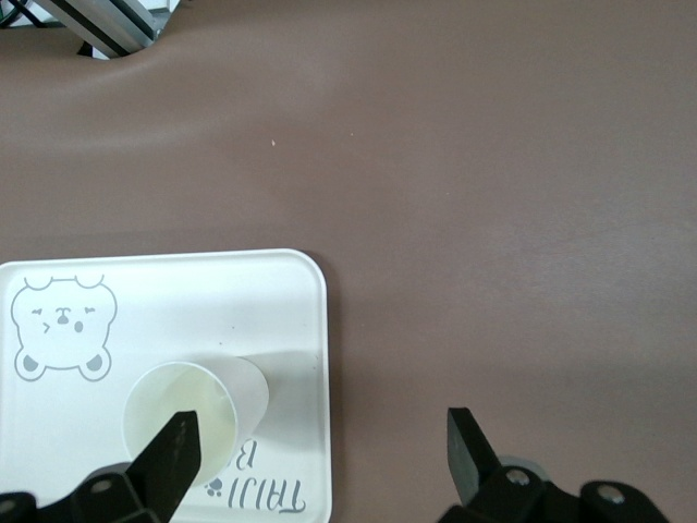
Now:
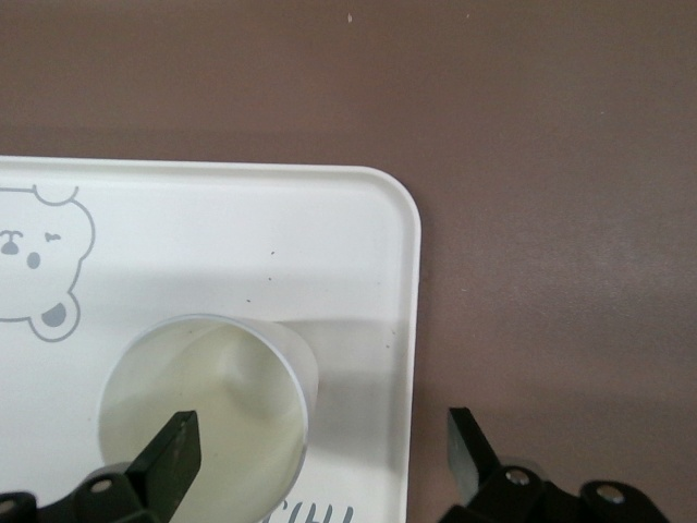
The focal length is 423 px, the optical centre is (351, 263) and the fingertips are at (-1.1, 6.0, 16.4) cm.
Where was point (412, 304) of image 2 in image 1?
[324, 338]
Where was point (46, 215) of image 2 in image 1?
[84, 295]
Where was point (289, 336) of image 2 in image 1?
[246, 366]
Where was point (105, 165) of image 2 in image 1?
[120, 259]
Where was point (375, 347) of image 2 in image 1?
[306, 368]
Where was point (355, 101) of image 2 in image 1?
[281, 201]
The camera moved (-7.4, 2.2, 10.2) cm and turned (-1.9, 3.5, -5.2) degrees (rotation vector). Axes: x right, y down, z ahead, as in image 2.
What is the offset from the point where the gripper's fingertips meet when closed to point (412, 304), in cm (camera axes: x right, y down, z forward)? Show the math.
In image 1: (324, 338)
Lens distortion: small
With the camera's turn undone = (324, 338) rotated by (1.9, -3.5, 5.2) degrees = (292, 320)
Disparity in x = 292 - 412 = -120 px
Pixels from centre = 292 - 351 = -59 px
Depth = (focal length * move right - pixels from centre * move ahead) / disparity = (423 * (-7.4) - (-59) * 10.2) / (-120) = (-3130.2 - (-601.8)) / (-120) = -2528.4 / (-120) = 21.1 cm
Right of the camera = (x - centre x) * depth / focal length = (412 - 351) * 21.1 / 423 = 3.0 cm
Down from the camera = (y - centre y) * depth / focal length = (304 - 263) * 21.1 / 423 = 2.0 cm
From the fingertips = (right, down, depth) - fingertips = (3.0, 2.0, 21.1) - (-1.1, 6.0, 16.4) = (4.1, -4.0, 4.7) cm
Between the fingers? no
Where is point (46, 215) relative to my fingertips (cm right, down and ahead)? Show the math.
In image 1: (84, 295)
Lens distortion: small
With the camera's turn undone = (84, 295) rotated by (1.9, -3.5, 5.2) degrees = (45, 255)
Disparity in y = 255 - 215 = 40 px
Pixels from centre = 255 - 263 = -8 px
Depth = (focal length * move down - pixels from centre * move ahead) / disparity = (423 * 2.2 - (-8) * 10.2) / 40 = (930.6 - (-81.6)) / 40 = 1012.2 / 40 = 25.3 cm
Right of the camera: about -18.5 cm
Down from the camera: about -2.9 cm
From the fingertips = (right, down, depth) - fingertips = (-18.5, -2.9, 25.3) - (-1.1, 6.0, 16.4) = (-17.4, -8.9, 8.9) cm
Between the fingers? no
